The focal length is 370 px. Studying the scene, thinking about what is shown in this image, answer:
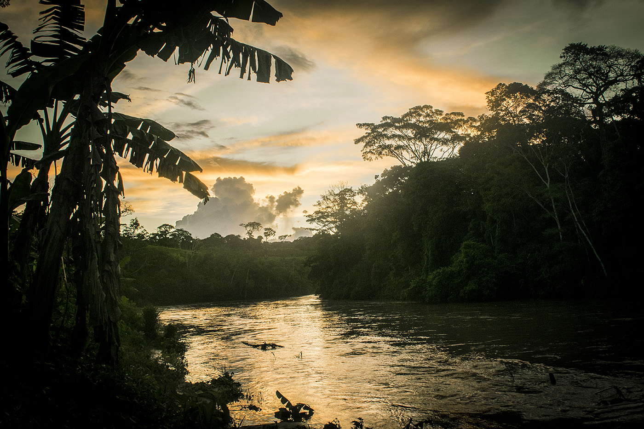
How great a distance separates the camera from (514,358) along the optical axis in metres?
8.89

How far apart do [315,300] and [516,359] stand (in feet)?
132

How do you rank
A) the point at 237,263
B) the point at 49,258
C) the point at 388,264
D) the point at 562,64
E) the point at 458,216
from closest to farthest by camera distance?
the point at 49,258
the point at 562,64
the point at 458,216
the point at 388,264
the point at 237,263

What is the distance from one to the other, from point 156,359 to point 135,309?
377 inches

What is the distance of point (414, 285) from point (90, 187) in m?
30.3

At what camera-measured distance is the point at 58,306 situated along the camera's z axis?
601 centimetres

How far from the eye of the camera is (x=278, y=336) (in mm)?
15922

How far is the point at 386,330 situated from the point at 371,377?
7.92 meters

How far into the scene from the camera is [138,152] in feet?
24.6

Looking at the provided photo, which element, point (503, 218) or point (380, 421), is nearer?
point (380, 421)

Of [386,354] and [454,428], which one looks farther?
[386,354]

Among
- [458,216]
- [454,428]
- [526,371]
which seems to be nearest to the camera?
[454,428]

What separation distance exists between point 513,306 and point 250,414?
755 inches

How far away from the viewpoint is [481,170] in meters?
31.6

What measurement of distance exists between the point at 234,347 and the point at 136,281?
42020 mm

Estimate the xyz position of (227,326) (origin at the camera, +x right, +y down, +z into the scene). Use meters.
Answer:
(-5.35, 6.39, 21.20)

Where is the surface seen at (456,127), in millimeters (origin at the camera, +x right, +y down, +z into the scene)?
(12536, -8100, 34719)

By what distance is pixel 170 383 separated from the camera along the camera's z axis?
259 inches

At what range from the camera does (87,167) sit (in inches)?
186

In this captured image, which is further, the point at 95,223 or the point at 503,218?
the point at 503,218

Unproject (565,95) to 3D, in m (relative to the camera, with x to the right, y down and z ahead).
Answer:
(16.49, -8.04, 25.23)

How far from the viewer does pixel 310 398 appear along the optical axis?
7.15 m

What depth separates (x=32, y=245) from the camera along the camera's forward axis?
648 cm
